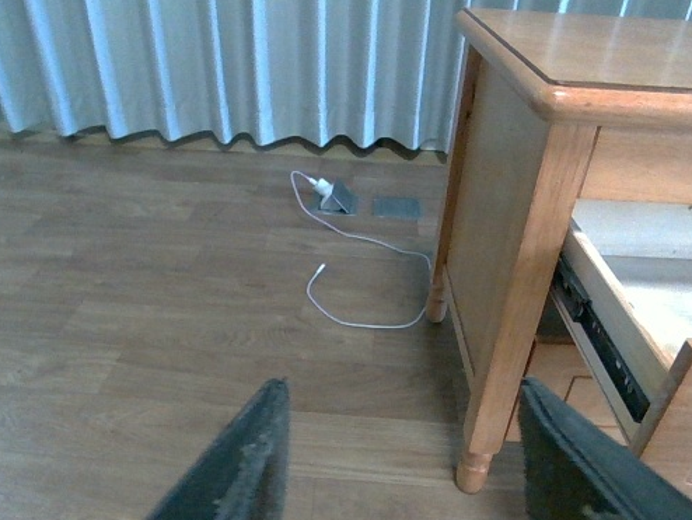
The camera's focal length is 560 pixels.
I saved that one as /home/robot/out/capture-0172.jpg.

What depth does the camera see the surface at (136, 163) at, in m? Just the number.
1.59

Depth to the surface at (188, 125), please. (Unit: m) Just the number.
1.71

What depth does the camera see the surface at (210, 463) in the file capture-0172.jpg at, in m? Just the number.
0.07

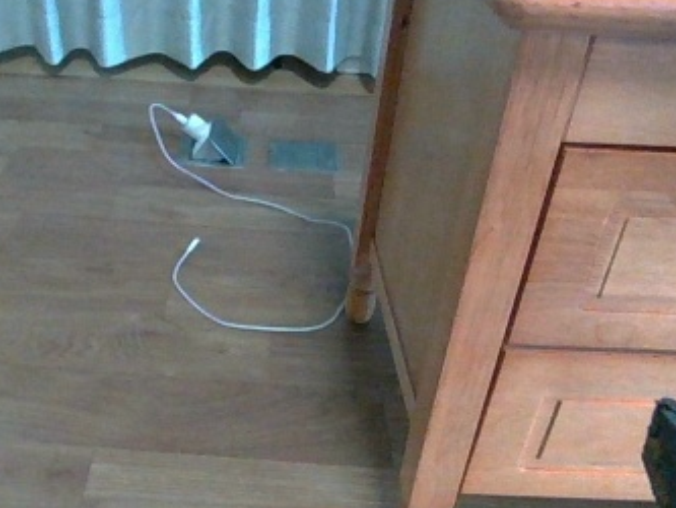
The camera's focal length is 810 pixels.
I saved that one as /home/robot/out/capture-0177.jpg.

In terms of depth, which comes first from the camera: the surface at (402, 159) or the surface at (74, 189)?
surface at (402, 159)

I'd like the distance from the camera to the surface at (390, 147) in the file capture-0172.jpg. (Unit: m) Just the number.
1.78

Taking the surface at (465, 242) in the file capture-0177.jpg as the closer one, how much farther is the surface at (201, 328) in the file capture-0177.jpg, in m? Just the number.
0.45

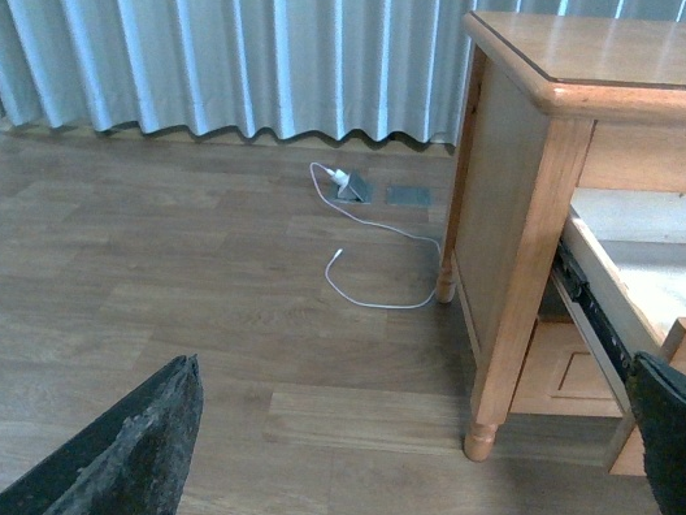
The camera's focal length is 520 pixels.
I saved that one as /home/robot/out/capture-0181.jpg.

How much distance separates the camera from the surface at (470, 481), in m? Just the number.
0.67

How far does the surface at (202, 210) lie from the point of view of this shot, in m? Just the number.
1.32

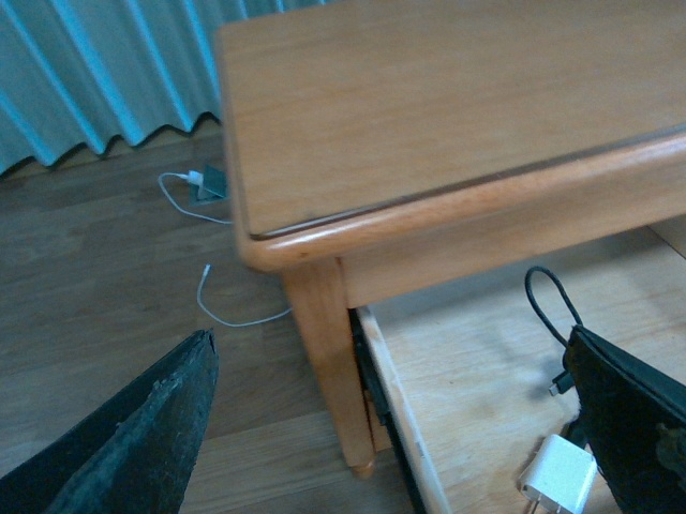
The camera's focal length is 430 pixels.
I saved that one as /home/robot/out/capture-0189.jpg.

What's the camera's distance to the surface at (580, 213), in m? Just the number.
0.31

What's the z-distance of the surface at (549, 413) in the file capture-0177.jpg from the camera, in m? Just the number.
0.61

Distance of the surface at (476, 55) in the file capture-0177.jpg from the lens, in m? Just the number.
0.53

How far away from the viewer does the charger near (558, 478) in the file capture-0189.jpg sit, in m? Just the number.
0.30

